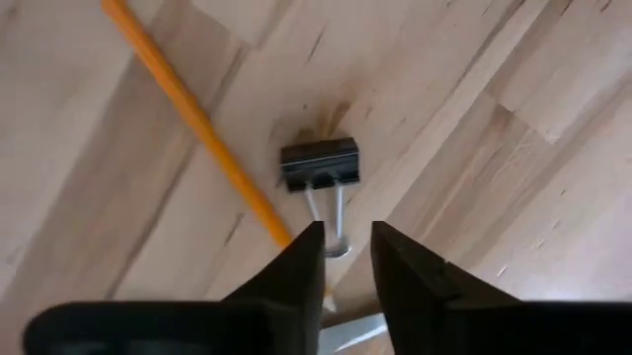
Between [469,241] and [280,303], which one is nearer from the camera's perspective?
[280,303]

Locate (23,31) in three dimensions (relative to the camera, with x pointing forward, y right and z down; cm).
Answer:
(12.6, -11.9, -5.9)

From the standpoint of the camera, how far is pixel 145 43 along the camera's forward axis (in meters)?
0.128

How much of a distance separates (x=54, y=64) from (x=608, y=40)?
0.232m

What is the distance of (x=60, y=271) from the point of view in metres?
0.150

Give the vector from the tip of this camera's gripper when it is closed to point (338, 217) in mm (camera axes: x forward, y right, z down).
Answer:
(39, -3, -1)

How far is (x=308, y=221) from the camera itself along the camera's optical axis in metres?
0.149

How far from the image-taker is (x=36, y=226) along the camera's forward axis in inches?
5.71

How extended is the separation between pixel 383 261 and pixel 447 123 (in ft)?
0.264

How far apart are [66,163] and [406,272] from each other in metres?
0.150

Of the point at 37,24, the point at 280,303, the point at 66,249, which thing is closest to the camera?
the point at 280,303

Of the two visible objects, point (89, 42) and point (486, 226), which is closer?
point (89, 42)

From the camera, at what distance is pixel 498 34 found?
13.4 cm

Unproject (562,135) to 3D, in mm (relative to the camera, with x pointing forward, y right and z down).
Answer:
(145, 110, -20)

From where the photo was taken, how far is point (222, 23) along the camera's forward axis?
0.422 feet

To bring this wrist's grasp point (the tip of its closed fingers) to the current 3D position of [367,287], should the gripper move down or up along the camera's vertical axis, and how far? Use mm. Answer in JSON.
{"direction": "down", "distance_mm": 35}

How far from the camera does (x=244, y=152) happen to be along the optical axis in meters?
0.141

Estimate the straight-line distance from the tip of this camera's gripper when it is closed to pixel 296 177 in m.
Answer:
0.041

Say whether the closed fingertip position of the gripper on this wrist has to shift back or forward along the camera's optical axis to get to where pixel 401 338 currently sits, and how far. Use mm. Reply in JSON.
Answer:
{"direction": "back", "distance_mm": 31}

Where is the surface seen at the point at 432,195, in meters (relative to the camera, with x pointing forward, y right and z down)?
(0.149, 0.051, 0.008)

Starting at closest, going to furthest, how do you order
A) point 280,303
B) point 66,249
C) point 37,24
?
point 280,303, point 37,24, point 66,249

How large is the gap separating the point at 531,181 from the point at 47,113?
0.711 ft

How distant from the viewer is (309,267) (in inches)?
2.79

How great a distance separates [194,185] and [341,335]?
0.343 ft

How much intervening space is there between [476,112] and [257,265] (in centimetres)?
12.3

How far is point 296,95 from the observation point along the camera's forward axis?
136 mm
